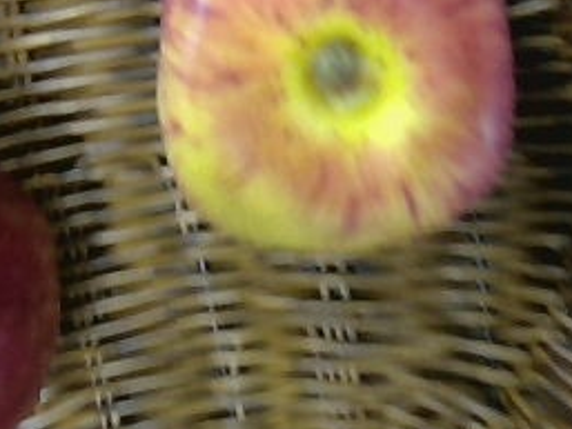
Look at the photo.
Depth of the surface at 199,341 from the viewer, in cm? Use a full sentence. Relative to the camera, the surface at 199,341 sits at a depth of 22.0 centimetres.
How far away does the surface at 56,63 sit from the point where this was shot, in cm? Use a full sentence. Seen from the camera, the surface at 56,63 lies at a depth of 21.3 centimetres.
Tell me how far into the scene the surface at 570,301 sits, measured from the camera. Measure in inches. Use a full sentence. The surface at 570,301 lies at roughly 8.0 inches from the camera.
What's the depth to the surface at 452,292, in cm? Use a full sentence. In camera coordinates, the surface at 452,292 has a depth of 20.7 centimetres.
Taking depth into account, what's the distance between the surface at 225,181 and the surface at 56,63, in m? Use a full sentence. The surface at 56,63 lies at a distance from the surface at 225,181 of about 0.060 metres.
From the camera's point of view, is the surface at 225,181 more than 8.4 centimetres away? Yes
